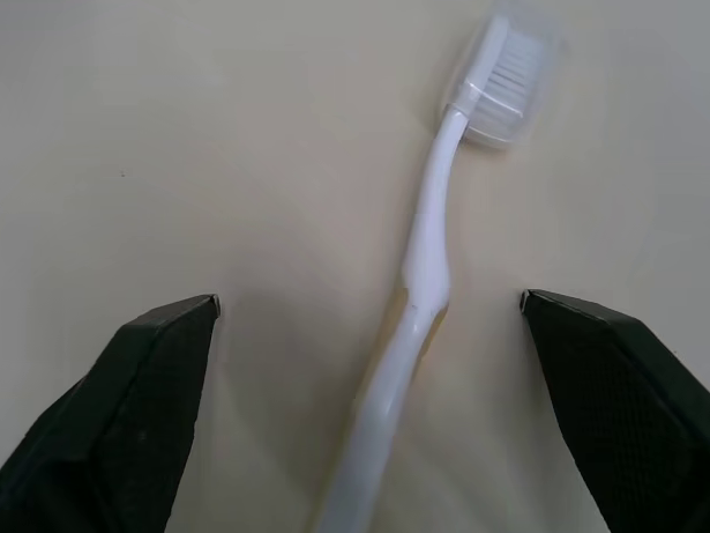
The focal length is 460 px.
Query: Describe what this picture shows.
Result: A white toothbrush with a clear cover on its head lies on a pale surface, with two dark gripper fingers at the sides of the view.
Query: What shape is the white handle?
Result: It is long and thin with a gentle curve.
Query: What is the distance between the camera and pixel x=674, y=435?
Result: The camera is 2.3 inches from pixel x=674, y=435.
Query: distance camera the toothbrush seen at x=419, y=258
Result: 3.7 inches, roughly.
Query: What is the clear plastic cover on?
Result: The toothbrush's head
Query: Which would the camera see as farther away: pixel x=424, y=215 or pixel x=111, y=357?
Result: That's pixel x=424, y=215.
